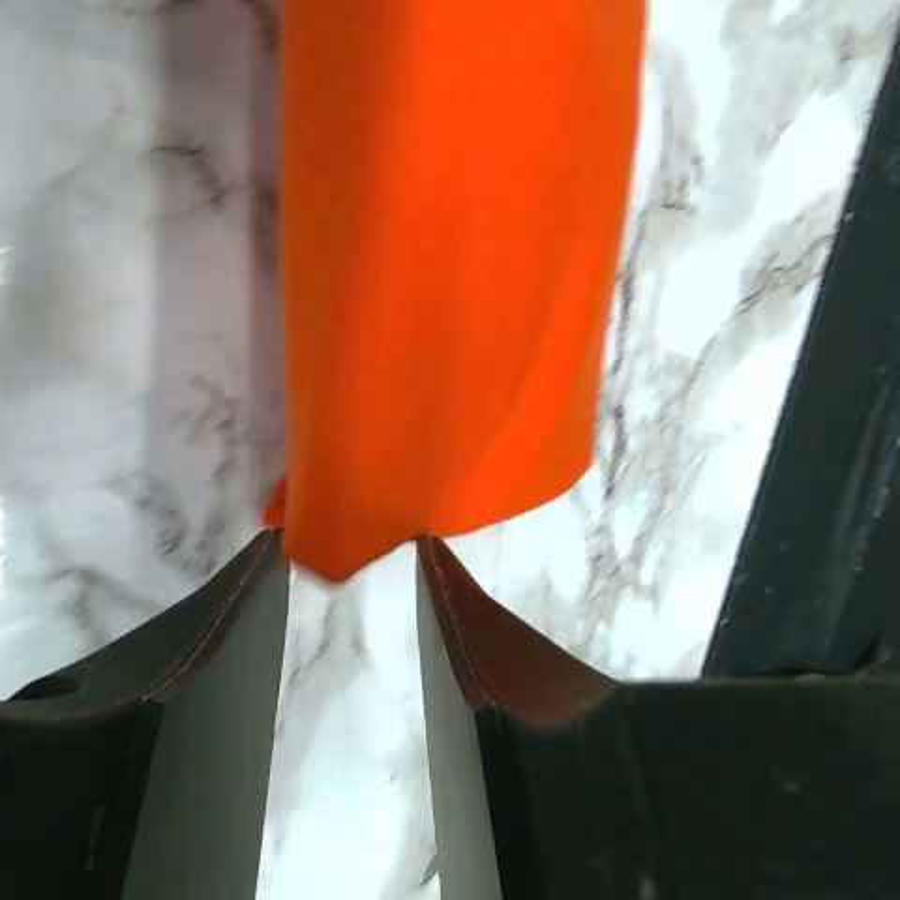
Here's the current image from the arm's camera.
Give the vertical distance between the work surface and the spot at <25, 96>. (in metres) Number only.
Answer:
0.000
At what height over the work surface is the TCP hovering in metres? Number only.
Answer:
0.050
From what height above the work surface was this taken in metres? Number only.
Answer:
0.178
